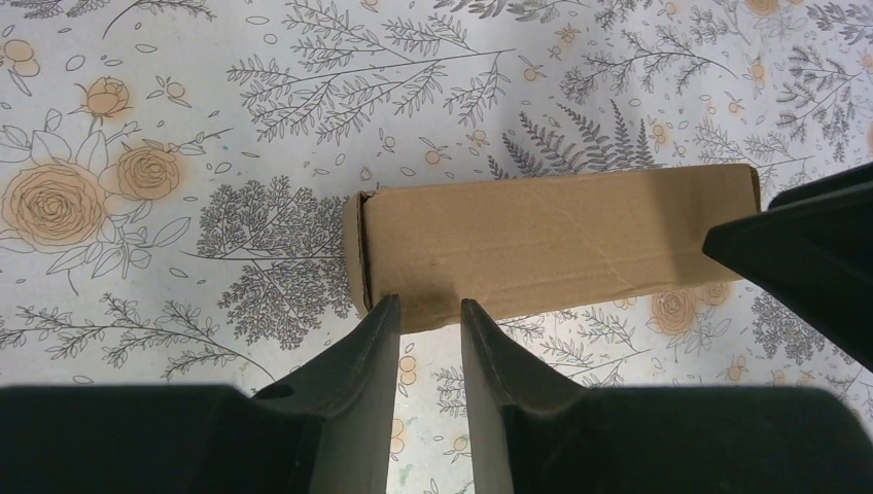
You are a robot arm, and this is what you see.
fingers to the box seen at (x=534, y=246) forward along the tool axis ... 2.9 cm
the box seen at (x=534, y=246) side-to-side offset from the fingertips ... right 3.9 cm
